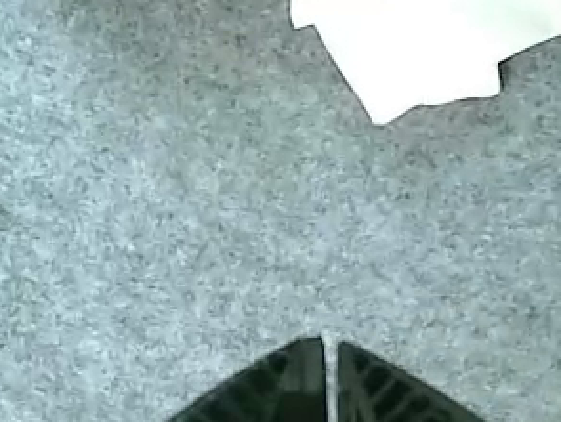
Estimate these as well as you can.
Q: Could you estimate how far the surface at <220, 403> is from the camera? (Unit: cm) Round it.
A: 12 centimeters from the camera.
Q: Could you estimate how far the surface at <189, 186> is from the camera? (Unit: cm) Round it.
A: 28 centimeters from the camera.
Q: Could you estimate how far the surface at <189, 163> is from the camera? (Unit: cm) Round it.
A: 27 centimeters from the camera.
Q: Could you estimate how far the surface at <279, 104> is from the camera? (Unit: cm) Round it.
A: 26 centimeters from the camera.
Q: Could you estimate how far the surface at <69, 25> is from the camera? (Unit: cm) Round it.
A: 28 centimeters from the camera.
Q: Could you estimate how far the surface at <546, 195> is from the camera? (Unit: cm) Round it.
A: 24 centimeters from the camera.
